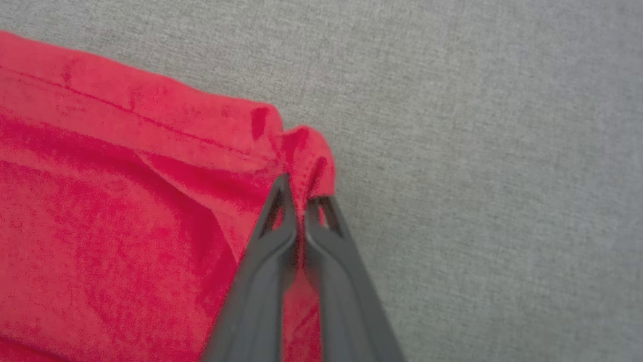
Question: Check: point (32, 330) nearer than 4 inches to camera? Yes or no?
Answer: no

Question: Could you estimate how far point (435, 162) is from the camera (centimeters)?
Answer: about 17.4 centimeters

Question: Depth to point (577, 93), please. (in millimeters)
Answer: about 188 millimeters

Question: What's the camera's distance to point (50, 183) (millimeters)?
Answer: about 158 millimeters

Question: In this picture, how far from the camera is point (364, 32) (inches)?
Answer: about 7.3 inches

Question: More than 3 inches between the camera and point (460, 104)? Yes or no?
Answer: yes

